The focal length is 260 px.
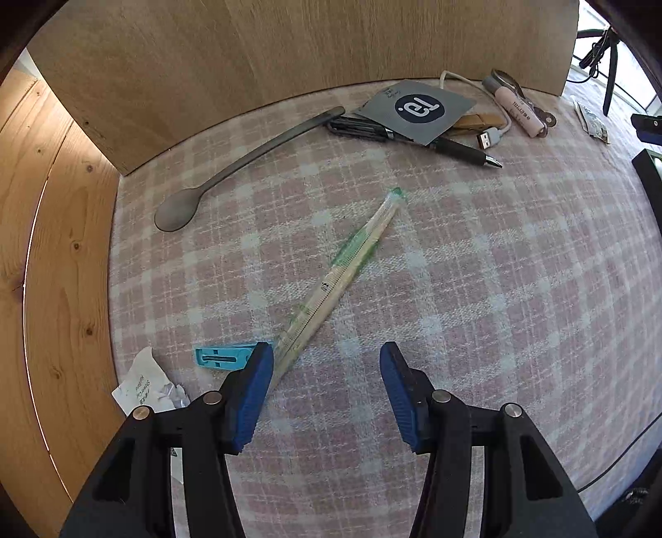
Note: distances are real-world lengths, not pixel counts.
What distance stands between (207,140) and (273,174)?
82 millimetres

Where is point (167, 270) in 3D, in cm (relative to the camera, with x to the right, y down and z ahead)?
(-10.9, -0.7, 14.9)

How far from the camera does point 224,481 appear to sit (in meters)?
0.043

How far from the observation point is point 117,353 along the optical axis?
14.6cm

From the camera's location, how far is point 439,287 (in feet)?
0.416

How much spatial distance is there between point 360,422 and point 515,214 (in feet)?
0.523

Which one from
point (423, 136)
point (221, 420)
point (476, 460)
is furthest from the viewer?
point (423, 136)

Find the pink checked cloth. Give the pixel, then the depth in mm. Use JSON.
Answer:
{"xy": [475, 290], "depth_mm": 124}

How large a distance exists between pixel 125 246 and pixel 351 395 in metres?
0.205

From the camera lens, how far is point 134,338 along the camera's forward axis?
14.4cm

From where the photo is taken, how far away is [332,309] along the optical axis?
13.2cm

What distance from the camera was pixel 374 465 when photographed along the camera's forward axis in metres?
0.118

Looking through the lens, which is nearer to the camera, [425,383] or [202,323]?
[425,383]

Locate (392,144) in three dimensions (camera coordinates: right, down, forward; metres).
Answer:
(0.043, -0.092, 0.149)

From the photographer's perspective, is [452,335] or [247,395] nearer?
[247,395]

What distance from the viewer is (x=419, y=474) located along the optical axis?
112 mm

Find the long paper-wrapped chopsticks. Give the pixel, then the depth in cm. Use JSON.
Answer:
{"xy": [339, 275], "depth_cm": 13.4}

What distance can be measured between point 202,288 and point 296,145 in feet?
0.371

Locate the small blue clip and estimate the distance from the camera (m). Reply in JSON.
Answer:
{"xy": [224, 357], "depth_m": 0.127}

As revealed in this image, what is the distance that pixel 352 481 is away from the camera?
0.118 m
